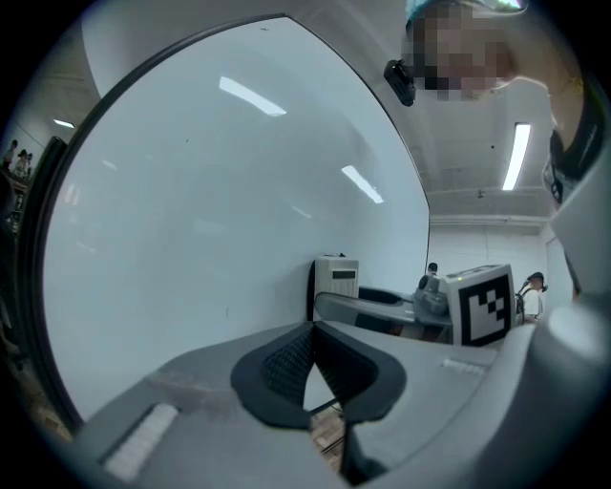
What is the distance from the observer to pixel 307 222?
0.205 meters

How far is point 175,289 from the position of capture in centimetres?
11.1

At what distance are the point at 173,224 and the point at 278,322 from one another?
0.170 metres

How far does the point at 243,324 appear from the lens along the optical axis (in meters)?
0.154

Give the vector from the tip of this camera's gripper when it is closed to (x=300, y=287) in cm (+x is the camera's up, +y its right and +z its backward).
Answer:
(-0.4, -1.6, -9.1)

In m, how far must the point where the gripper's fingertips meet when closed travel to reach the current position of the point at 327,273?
0.062

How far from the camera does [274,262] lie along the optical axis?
178 mm

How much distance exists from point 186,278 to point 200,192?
89mm

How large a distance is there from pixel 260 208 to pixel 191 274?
4.16 inches

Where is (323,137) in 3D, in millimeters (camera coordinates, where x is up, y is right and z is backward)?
(196, 30, -219)

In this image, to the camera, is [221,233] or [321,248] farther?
[321,248]

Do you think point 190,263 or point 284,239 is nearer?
point 190,263

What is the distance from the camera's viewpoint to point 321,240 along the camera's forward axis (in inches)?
8.70

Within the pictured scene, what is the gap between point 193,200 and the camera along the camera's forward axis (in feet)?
0.393

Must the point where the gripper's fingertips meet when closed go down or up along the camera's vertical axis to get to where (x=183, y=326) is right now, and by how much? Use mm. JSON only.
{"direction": "down", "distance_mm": 31}

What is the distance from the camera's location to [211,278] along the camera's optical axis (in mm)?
136

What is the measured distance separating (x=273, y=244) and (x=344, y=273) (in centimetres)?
9.3

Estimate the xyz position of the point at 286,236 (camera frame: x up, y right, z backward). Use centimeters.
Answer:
(1.4, -2.5, -18.7)

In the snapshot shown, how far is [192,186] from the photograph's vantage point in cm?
11.7

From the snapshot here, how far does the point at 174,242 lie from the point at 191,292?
54 mm

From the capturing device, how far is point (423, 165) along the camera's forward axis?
213.9 cm

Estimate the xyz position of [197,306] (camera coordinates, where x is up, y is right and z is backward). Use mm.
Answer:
(-62, -115, -125)

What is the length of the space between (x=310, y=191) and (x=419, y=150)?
3.209 meters

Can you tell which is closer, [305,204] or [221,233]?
[221,233]
